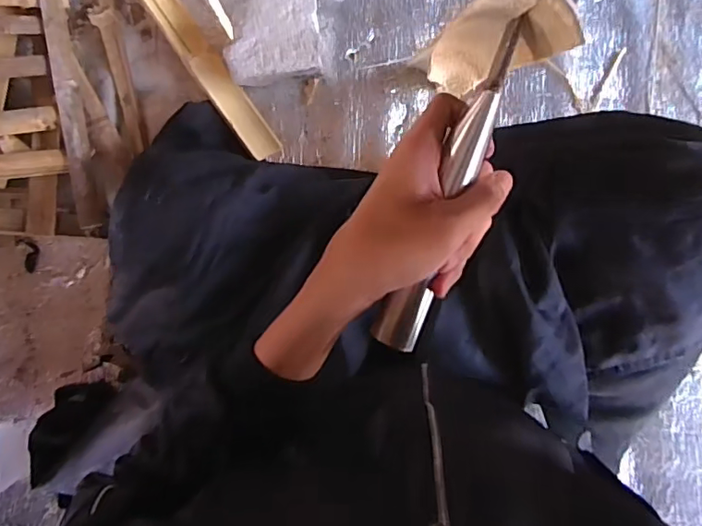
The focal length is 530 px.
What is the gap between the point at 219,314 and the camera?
0.625m

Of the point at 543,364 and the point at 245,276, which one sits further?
the point at 245,276

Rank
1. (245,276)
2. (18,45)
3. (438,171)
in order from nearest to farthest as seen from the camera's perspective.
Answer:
(438,171) < (245,276) < (18,45)

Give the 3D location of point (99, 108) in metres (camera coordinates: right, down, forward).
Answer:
(-0.371, -0.228, 0.732)

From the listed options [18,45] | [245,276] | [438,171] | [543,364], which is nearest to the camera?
[438,171]

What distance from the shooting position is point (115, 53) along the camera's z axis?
76.1 centimetres

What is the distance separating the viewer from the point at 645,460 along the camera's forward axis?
2.414 ft

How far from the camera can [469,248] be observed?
0.356 metres

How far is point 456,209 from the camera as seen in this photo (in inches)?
12.76

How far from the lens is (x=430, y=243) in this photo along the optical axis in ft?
1.069

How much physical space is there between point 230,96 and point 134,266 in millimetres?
292

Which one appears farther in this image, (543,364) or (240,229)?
(240,229)

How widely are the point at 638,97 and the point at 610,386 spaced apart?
0.414m

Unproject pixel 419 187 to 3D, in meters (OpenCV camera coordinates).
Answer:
(0.041, -0.048, 0.332)

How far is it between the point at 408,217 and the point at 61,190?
625 millimetres

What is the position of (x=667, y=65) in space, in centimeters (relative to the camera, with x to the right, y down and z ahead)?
(42.8, -27.4, 74.5)

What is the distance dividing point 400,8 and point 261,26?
22.0cm

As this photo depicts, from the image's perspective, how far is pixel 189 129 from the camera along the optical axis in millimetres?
722

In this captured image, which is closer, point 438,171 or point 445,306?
point 438,171

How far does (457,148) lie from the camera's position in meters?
0.334

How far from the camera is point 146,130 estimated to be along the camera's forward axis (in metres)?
0.768

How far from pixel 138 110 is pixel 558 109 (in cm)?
61.3

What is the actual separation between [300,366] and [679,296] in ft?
1.248
